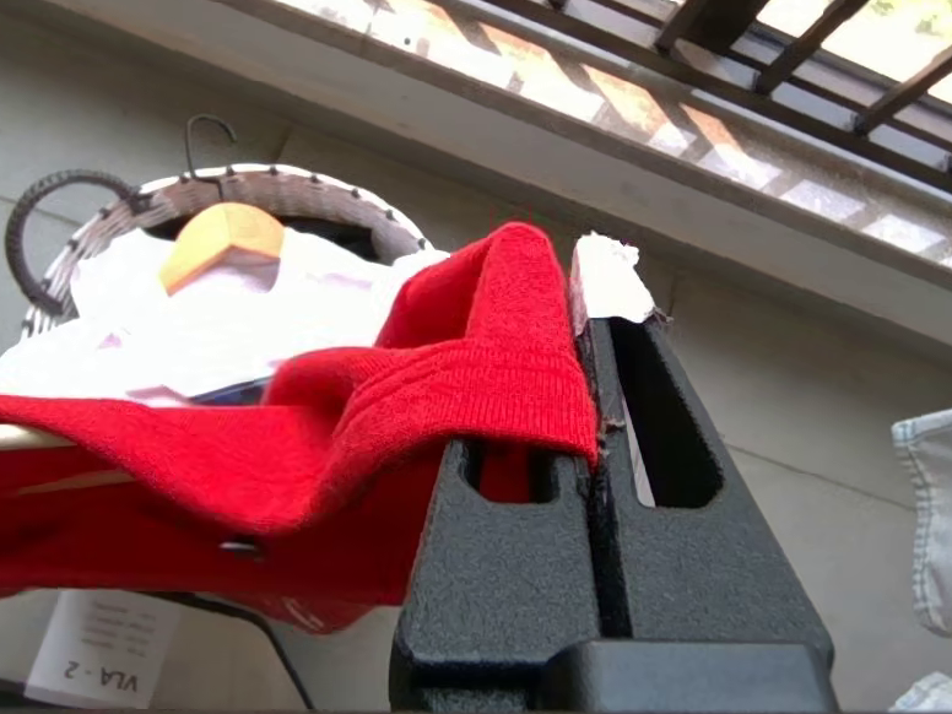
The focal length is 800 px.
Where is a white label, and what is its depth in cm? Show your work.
Location: (111, 626)
Edge pixels: (45, 632), (159, 670)
Span in pixels = sqrt((159 - 45)^2 + (670 - 632)^2) = 120 px
Actual span ≈ 10.2 cm
Depth = focal length * actual span / span in pixels = 800 * 10.2 / 120 = 68.0 cm
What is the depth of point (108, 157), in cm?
106.1
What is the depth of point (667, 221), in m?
1.07
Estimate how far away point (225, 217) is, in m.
0.72
